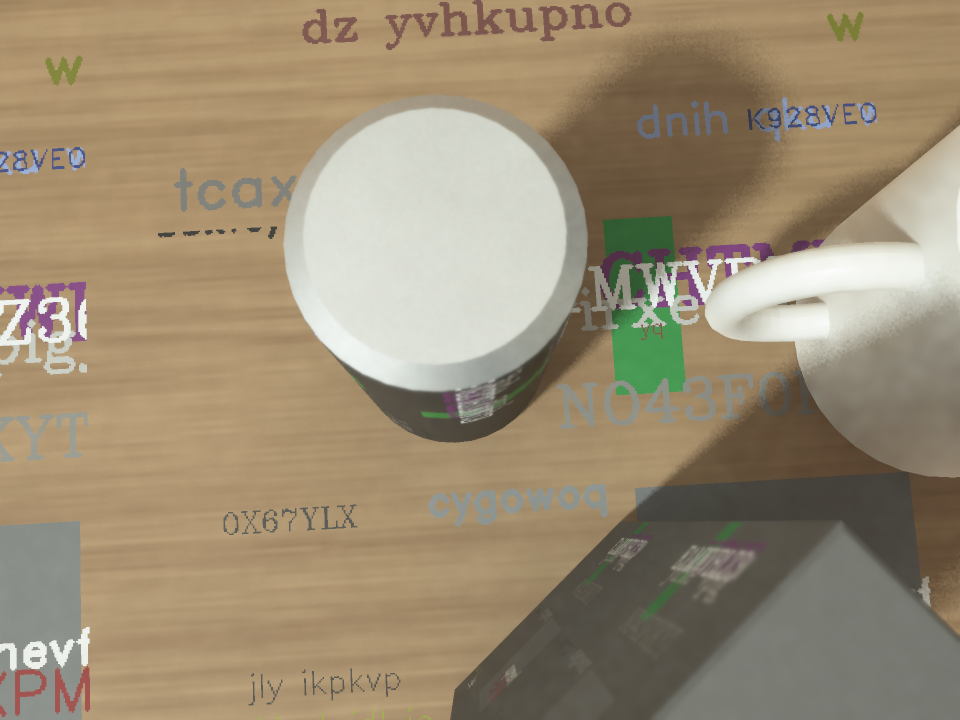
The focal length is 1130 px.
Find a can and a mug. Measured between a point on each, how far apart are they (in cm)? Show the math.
Can: pixel (438, 260), depth ≈ 19.2 cm
Mug: pixel (873, 338), depth ≈ 26.6 cm
Difference in the image plane ≈ 10.0 cm
Depth difference = 26.6 - 19.2 = 7.4 cm
Straight-line distance = √(difference in the image plane² + depth difference²) = √(10.0² + 7.4²) = 12.4 cm
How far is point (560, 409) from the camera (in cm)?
32.3
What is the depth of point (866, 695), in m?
0.12
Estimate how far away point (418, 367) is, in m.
0.19
